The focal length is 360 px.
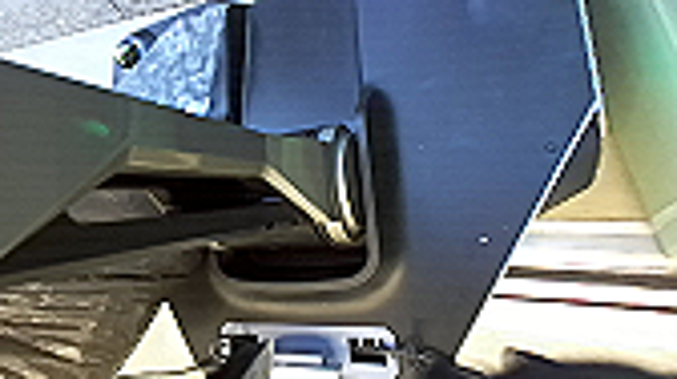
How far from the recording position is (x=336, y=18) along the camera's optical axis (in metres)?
0.457

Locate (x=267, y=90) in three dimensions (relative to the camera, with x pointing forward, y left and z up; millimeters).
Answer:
(496, 95, 135)

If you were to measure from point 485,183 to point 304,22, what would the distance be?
0.311 meters

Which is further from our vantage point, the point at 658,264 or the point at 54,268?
the point at 658,264

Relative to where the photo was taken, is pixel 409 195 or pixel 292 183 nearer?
pixel 292 183

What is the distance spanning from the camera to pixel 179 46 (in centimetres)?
50.7

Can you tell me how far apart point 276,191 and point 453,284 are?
0.657ft

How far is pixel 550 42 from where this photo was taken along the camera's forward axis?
0.360 m

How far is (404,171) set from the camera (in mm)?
388

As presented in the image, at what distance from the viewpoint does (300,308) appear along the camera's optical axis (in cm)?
41.6

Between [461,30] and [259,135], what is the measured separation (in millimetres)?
263

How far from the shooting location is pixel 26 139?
0.113m

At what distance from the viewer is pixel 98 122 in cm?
14.9

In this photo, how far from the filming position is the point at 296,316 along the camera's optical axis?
1.374ft

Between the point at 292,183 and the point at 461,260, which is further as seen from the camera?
the point at 461,260

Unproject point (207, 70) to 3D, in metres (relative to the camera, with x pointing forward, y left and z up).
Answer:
(0.489, 0.175, 0.160)

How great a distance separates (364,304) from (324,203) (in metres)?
0.129

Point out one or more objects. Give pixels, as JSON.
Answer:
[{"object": "door", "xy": [646, 98]}]
